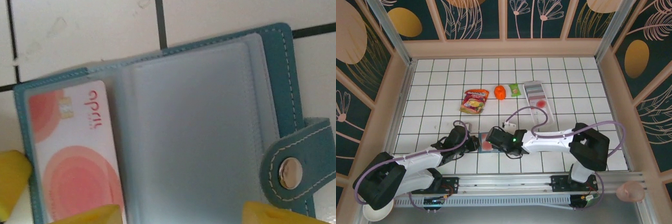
Break down the path from the hand to the card holder located at column 279, row 82 into its three gripper-frame parts. Answer in inches. right 1.7 inches, up 1.5 inches, forward 1.6 inches
